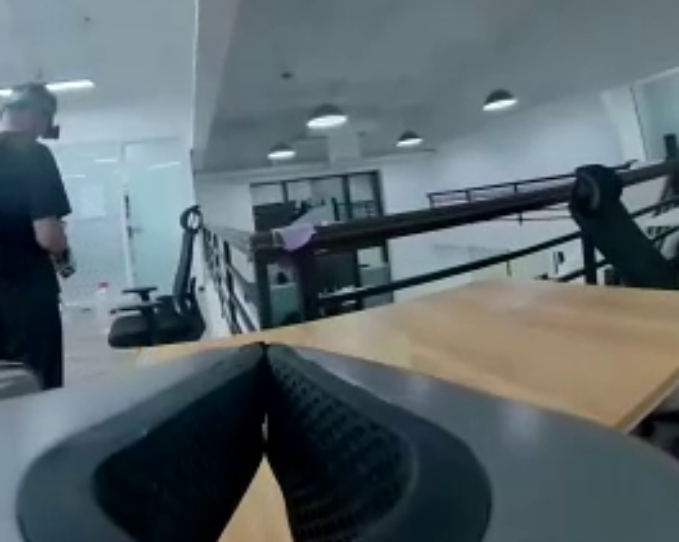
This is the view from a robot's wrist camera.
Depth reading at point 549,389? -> roughly 2.0 feet
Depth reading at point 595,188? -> roughly 4.2 feet
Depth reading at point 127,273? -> roughly 16.0 feet
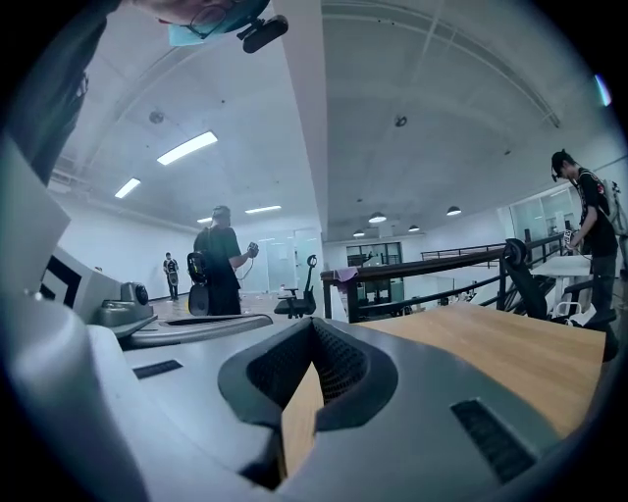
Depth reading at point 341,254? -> roughly 21.0 feet
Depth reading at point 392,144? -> roughly 8.3 feet
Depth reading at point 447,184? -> roughly 11.6 feet
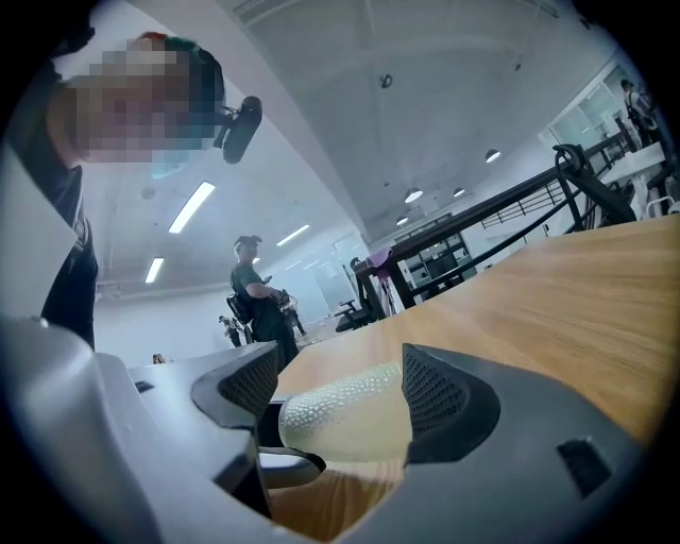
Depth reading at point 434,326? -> roughly 1.2 feet
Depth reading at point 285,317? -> roughly 3.9 feet
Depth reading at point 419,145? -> roughly 10.3 feet
